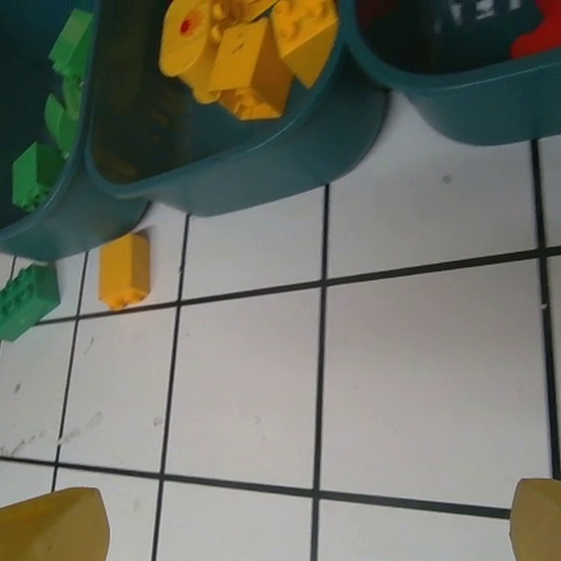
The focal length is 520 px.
<question>How far must the end effector move forward until its tips are level with the green container at pixel (483, 97)?</question>
<answer>119 mm</answer>
<question>Along the gripper's forward direction, how far do the fingertips have left to the green brick at pixel (16, 307)?</question>
<answer>269 mm</answer>
<question>Along the gripper's axis, how far is the yellow brick at pixel (125, 258) ahead of the jaws?</question>
<answer>239 mm</answer>
<question>hmm, the yellow brick at pixel (125, 258)... left of my hand or right?</question>
<answer>left</answer>
<question>how much to move the arm left or right and up or down so it lines up with the green container at pixel (483, 97)</question>
<answer>right: 60 mm / up: 62 mm</answer>
<question>how far is the green brick at pixel (16, 307) off the gripper centerline, left or right?</question>
<answer>left: 204 mm</answer>
